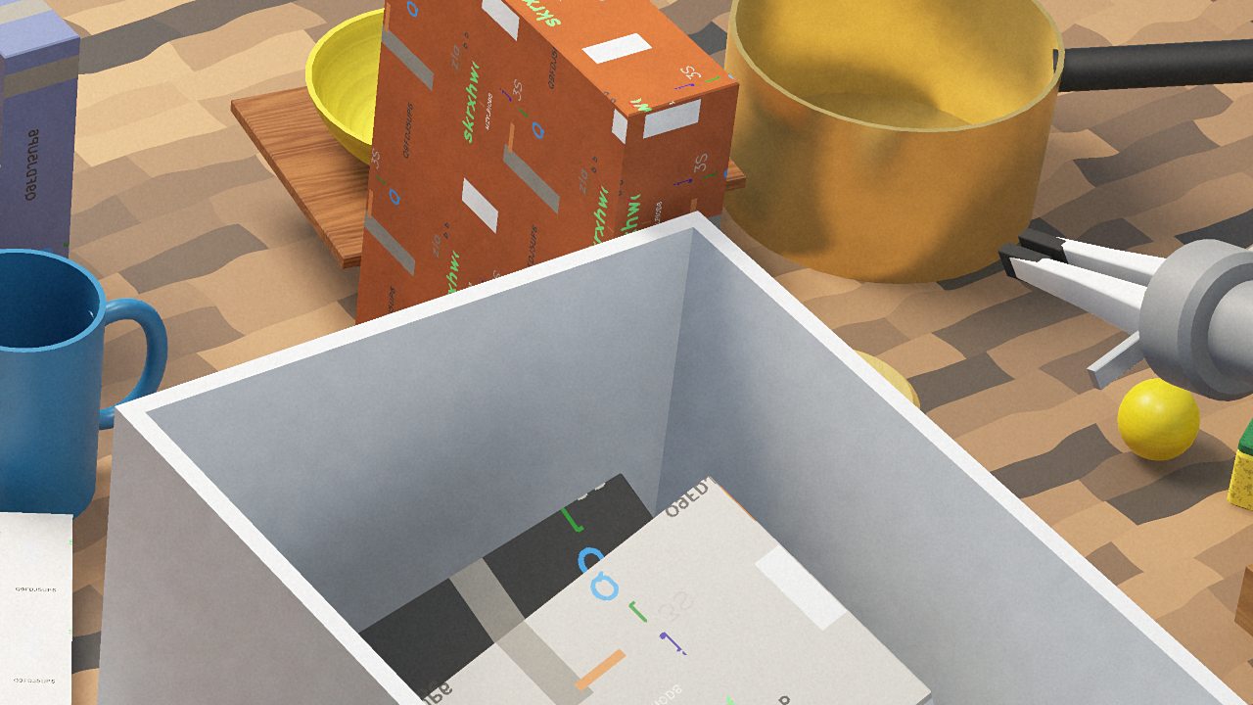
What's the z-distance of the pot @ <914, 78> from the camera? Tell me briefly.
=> About 3.00 meters.
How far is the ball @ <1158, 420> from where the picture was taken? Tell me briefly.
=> Estimated at 2.76 meters.
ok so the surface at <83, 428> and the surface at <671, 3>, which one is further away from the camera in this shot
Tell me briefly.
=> The surface at <671, 3>, it's more distant.
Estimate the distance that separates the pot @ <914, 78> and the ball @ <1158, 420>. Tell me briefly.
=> Roughly 0.31 meters.
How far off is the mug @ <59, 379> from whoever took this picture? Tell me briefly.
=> Close to 2.61 meters.
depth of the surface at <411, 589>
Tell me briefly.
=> The camera is 2.55 meters from the surface at <411, 589>.
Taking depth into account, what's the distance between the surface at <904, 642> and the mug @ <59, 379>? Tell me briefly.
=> ~0.41 meters
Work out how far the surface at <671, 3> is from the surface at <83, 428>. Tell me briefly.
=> I get 0.55 meters.
